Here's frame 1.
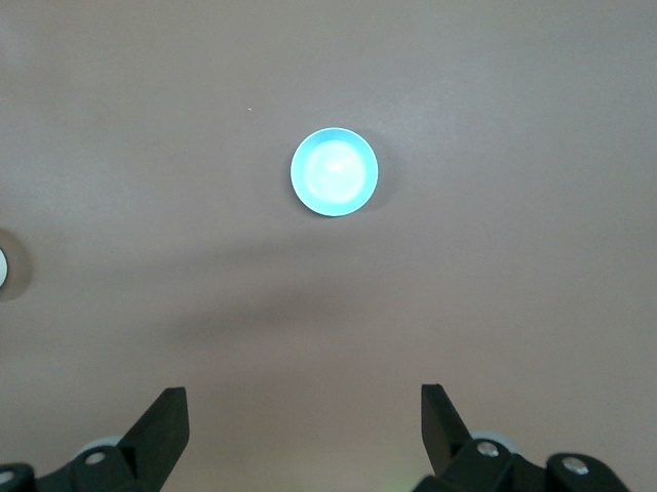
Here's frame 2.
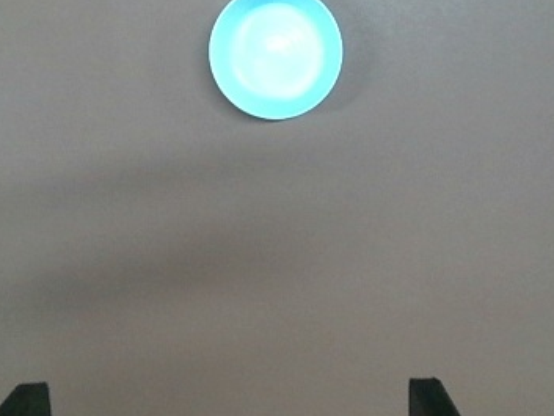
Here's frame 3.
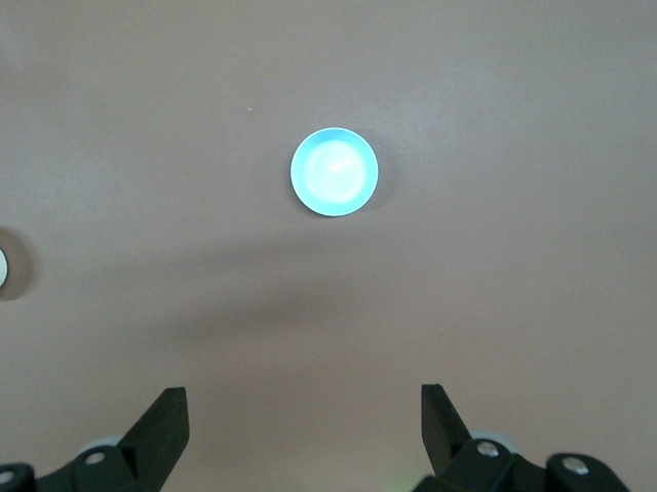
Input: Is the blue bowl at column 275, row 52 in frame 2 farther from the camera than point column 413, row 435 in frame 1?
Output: No.
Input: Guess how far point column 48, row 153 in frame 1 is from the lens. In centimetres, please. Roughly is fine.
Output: 60
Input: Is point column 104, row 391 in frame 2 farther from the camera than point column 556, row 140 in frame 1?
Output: Yes.
